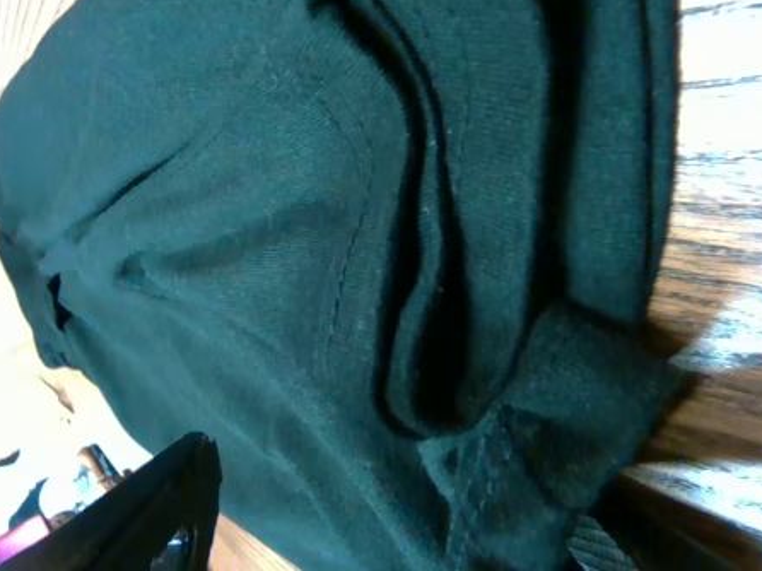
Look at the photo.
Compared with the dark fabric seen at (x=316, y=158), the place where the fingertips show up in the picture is lower.
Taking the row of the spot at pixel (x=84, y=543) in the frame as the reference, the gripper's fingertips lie above it.
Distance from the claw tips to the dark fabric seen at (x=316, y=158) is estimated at 6 centimetres.
